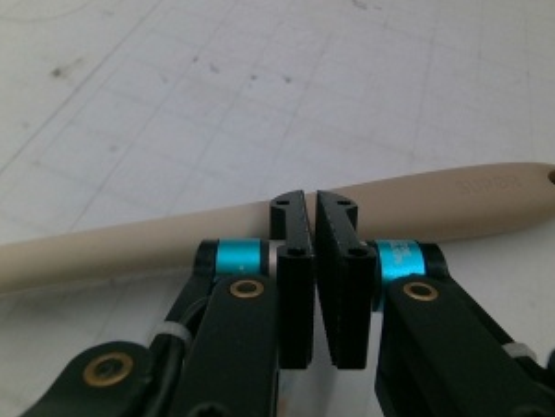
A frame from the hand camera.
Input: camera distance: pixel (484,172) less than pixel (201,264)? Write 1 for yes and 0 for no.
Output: 0
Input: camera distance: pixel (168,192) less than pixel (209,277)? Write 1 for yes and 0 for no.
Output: 0
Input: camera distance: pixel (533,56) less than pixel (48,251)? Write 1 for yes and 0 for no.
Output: 0
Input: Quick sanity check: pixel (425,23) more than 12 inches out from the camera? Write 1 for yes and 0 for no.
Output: 0
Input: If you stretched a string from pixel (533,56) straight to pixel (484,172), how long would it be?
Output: 4.9 inches.
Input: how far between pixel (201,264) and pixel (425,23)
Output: 7.4 inches.
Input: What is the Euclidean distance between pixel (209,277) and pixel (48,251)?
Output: 1.5 inches.
